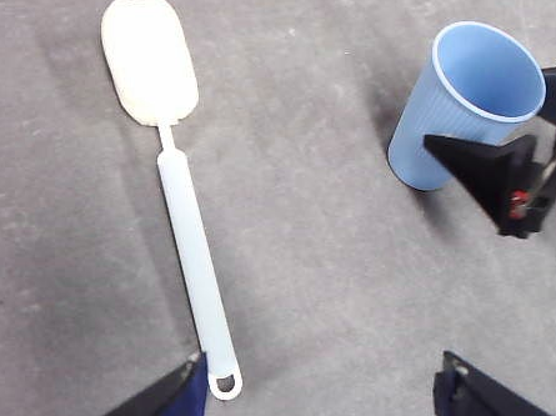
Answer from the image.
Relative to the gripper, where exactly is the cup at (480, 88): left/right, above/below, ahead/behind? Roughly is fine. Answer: 5 inches right / 2 inches up / 13 inches forward
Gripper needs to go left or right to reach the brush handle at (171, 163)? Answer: left
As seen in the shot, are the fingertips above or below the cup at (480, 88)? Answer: below
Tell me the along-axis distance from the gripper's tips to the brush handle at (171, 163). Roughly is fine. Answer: 10 inches
